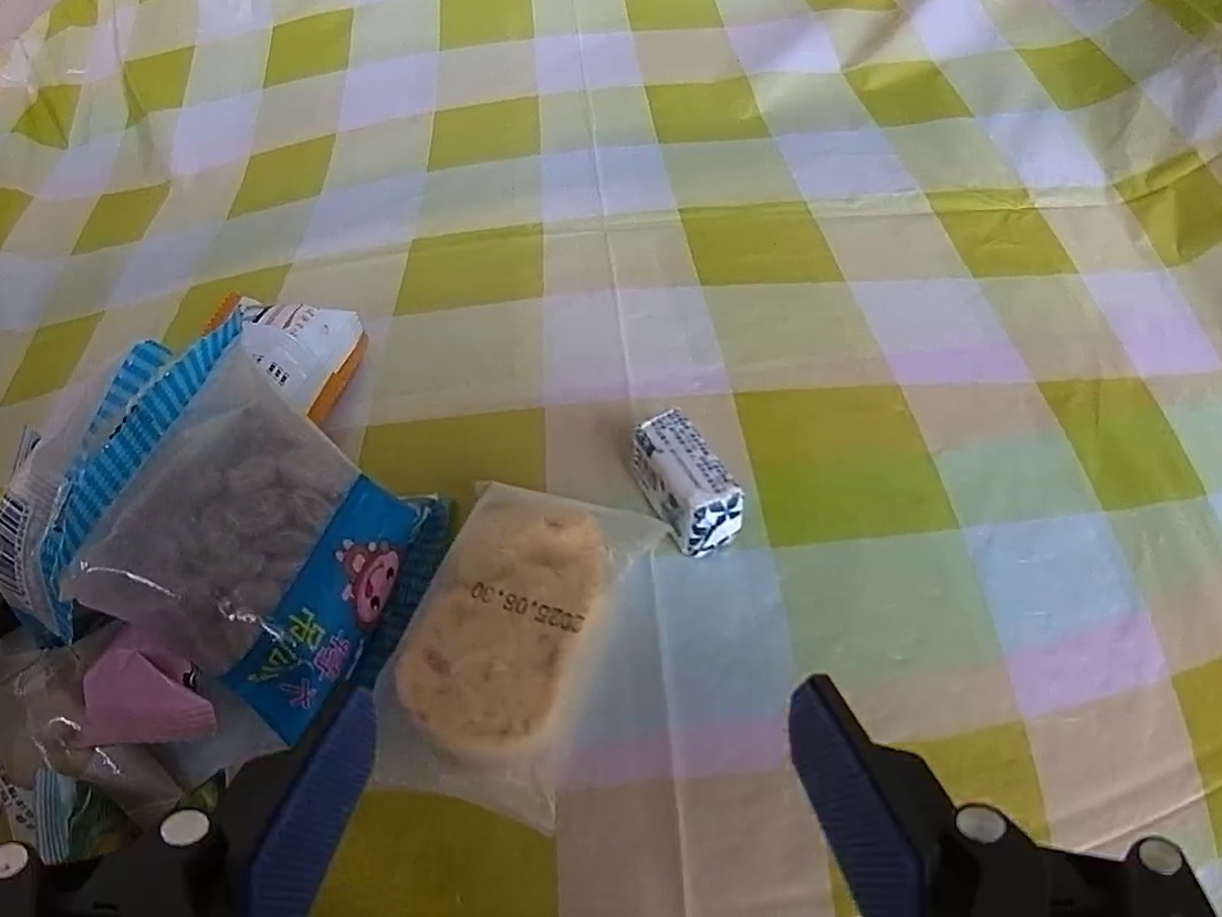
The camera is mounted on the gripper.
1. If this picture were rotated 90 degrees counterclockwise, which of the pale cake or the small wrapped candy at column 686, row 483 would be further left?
The small wrapped candy.
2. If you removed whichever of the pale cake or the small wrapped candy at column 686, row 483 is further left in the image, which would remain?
The small wrapped candy.
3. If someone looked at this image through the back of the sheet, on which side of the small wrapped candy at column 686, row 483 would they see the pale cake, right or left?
Right.
